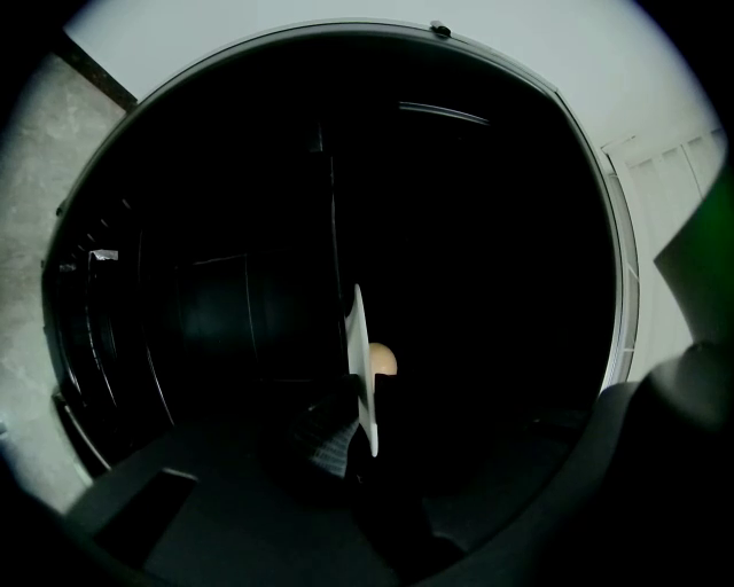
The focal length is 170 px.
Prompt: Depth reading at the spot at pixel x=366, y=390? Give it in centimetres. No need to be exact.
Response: roughly 9 centimetres

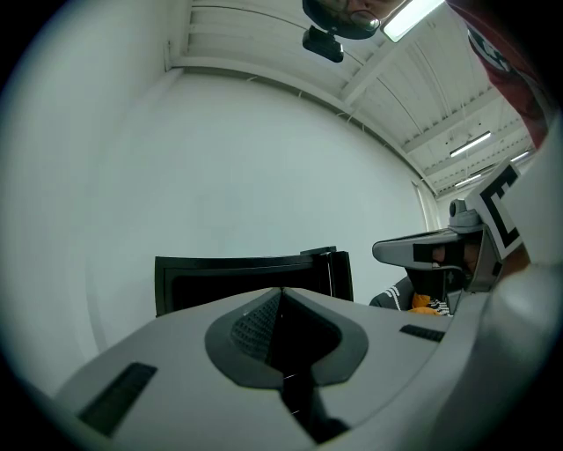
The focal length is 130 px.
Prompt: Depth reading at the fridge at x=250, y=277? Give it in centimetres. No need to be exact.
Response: roughly 26 centimetres

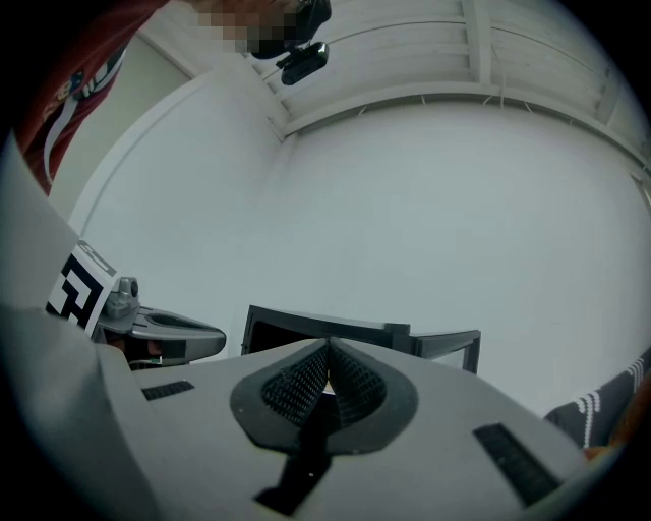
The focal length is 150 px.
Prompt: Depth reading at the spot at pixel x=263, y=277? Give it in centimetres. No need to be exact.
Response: roughly 94 centimetres

